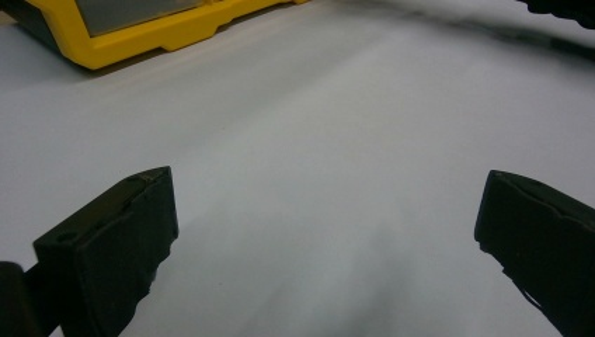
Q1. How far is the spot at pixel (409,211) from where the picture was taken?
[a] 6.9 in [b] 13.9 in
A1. [a] 6.9 in

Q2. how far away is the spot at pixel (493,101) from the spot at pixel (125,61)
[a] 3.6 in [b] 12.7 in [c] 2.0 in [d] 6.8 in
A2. [b] 12.7 in

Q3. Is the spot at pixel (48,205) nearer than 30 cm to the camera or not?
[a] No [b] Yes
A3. [b] Yes

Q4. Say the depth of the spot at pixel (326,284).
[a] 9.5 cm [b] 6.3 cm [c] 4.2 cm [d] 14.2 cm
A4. [d] 14.2 cm

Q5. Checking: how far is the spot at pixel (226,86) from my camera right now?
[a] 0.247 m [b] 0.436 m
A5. [a] 0.247 m

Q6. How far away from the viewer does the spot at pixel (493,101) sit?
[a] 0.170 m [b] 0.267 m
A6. [b] 0.267 m

